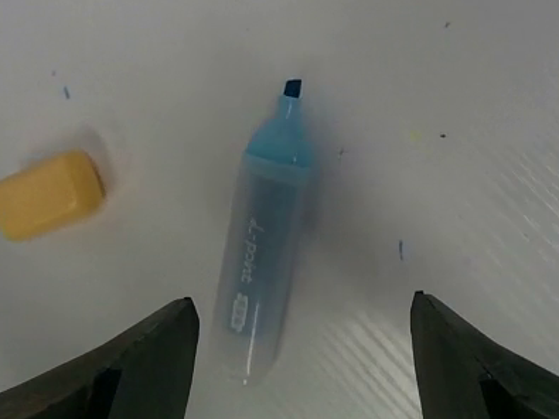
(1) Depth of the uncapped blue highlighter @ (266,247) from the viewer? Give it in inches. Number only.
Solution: 7.2
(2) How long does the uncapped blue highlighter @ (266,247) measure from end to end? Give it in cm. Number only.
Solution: 10.6
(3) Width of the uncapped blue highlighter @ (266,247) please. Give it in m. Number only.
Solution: 0.024
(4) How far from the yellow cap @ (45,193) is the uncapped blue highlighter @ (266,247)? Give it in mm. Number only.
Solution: 82
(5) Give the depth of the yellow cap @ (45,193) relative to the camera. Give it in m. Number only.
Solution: 0.195
